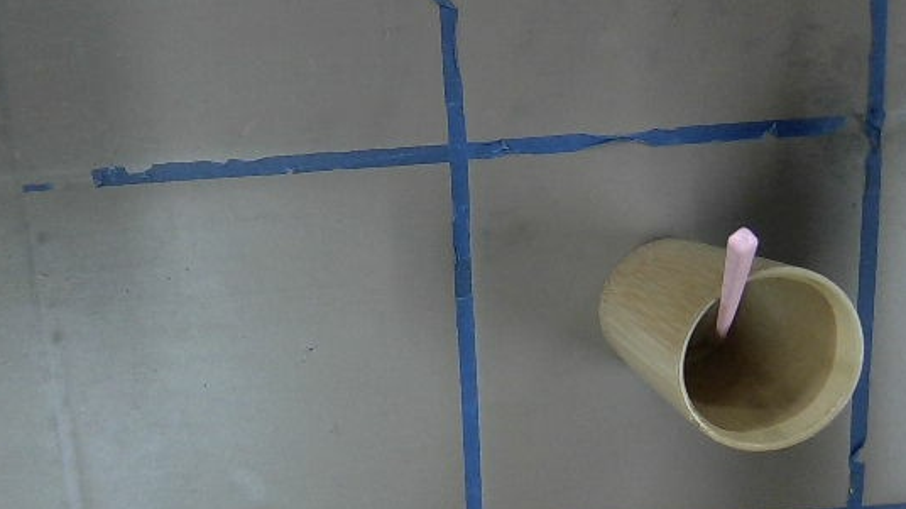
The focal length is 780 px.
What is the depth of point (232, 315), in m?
0.46
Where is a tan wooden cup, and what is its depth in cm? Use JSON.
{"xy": [764, 388], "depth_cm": 39.0}
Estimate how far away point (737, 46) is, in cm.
43.3
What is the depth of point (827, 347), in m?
0.35
